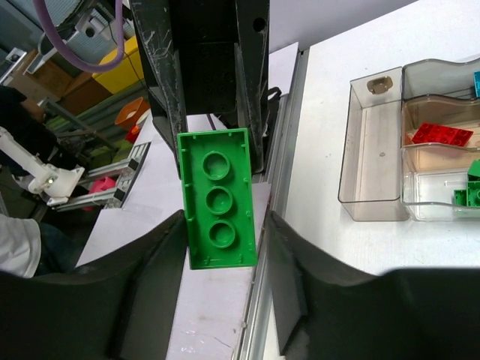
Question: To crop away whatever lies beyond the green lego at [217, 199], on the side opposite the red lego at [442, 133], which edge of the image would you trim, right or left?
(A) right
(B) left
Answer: B

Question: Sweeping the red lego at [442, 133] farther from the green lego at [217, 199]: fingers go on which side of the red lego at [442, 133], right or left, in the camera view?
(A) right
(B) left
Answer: B

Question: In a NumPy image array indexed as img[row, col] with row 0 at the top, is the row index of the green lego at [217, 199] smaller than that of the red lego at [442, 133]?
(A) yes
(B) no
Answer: B

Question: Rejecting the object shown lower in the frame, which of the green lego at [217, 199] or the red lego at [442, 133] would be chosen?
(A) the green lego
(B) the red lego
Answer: B

